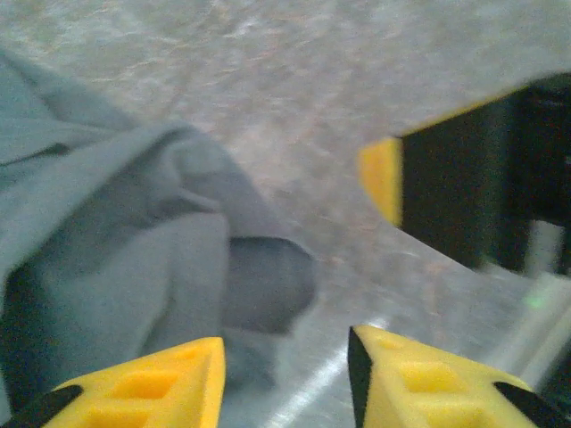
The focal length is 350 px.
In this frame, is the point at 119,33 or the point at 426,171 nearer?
the point at 426,171

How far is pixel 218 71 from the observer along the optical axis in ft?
0.893

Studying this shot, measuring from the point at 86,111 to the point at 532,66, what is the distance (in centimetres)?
42.1

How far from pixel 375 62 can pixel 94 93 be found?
0.759ft

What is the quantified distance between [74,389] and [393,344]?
2.54 inches

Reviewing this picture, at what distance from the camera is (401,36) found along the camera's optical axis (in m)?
0.326

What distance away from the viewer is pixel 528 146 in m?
0.107

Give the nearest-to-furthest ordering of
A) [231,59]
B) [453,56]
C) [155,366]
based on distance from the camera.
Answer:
[155,366]
[231,59]
[453,56]

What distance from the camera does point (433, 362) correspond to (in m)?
0.069

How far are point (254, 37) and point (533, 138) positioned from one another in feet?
0.789

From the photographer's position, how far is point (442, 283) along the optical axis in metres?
0.284

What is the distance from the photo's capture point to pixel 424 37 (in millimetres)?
332

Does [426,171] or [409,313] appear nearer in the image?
[426,171]

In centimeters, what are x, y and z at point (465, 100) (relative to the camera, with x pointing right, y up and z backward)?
(17.4, 10.8, -32.9)

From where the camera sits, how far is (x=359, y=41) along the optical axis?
312 millimetres

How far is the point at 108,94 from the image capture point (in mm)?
248

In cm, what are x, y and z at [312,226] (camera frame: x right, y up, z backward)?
(2.4, -0.8, -26.6)

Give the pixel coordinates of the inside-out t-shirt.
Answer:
(134, 250)
